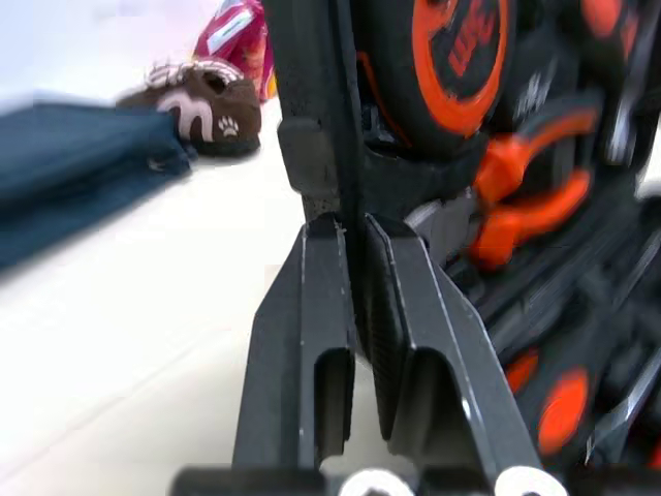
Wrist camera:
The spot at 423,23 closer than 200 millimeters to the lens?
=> yes
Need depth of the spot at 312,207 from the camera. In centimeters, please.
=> 9.5 centimeters
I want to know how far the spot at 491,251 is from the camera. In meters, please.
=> 0.135 meters
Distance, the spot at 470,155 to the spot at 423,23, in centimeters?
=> 4.4 centimeters
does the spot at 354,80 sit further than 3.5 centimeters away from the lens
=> yes
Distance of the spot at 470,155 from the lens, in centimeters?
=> 11.9 centimeters
